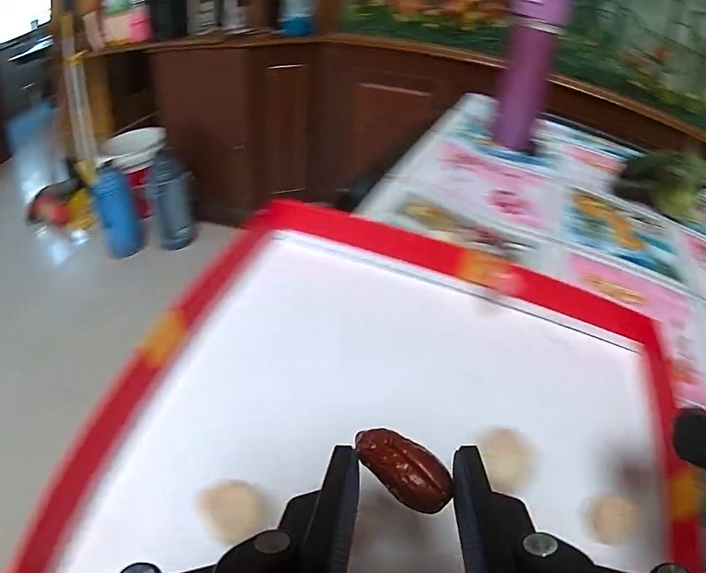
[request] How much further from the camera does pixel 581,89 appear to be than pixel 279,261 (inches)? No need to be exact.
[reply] Something like 32 inches.
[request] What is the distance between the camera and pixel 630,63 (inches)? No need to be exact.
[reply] The camera is 41 inches from pixel 630,63.
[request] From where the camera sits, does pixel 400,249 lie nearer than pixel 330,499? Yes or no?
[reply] no
